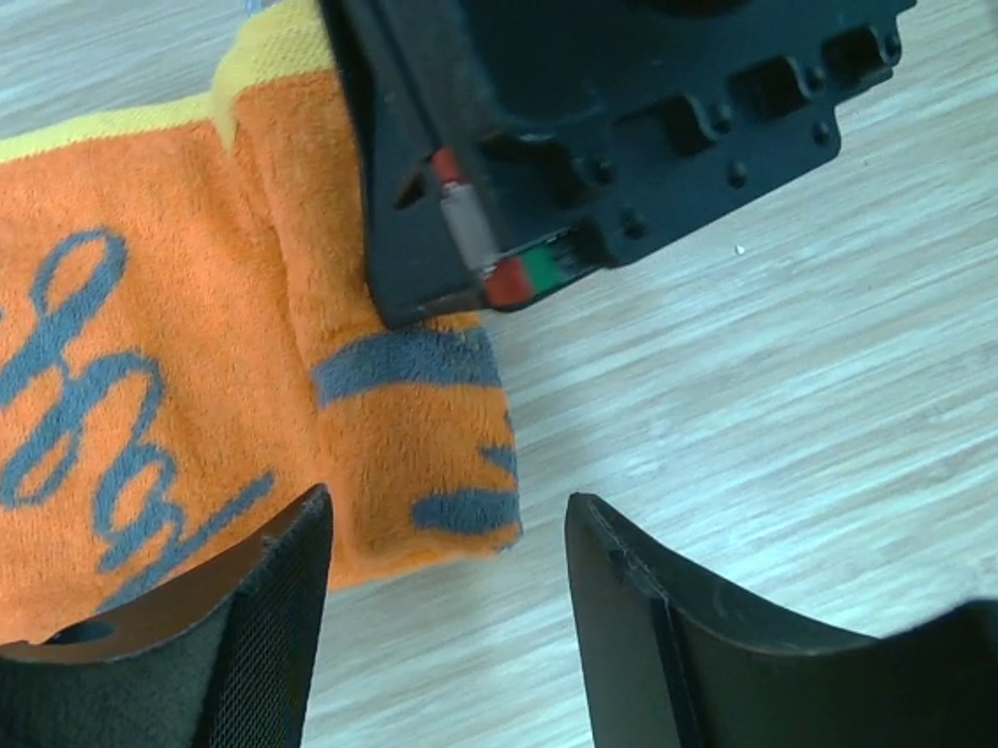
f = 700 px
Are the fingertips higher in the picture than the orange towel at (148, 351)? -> no
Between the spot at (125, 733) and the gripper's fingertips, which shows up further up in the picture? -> the gripper's fingertips
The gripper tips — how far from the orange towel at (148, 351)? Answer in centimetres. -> 9.3
